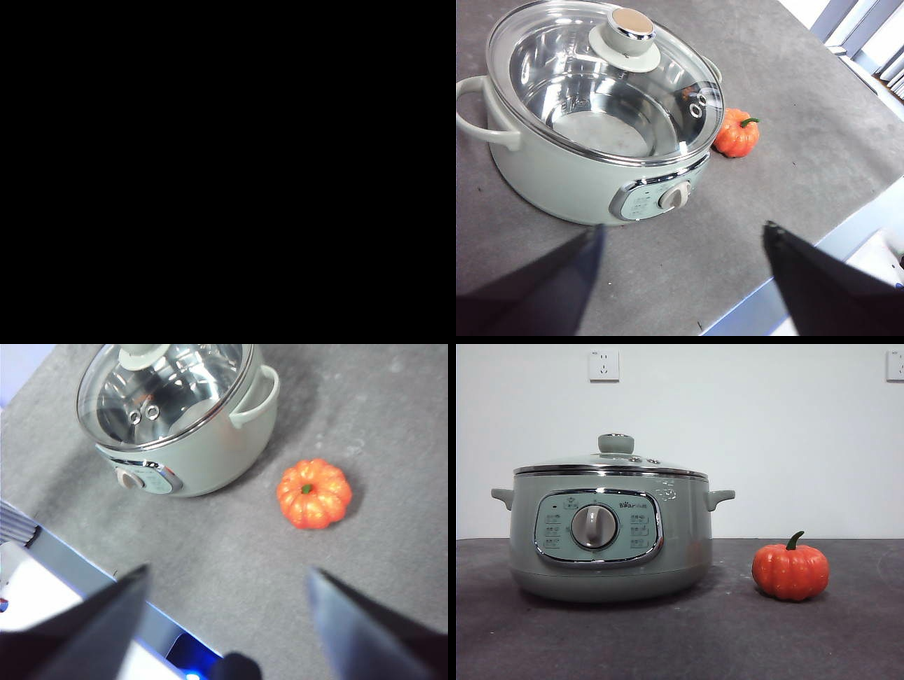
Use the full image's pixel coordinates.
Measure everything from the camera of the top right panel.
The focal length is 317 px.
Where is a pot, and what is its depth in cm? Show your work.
Position in the image: (561, 174)
Edge pixels: (487, 45), (698, 179)
Size in the image = sqrt((698 - 487)**2 + (179 - 45)**2) = 250 px
Physical size ~ 23.5 cm
Distance from the camera = focal length * physical size / size in the image = 317 * 23.5 / 250 = 29.8 cm
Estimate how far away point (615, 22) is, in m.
0.280
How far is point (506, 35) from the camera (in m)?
0.307
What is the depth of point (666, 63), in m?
0.413
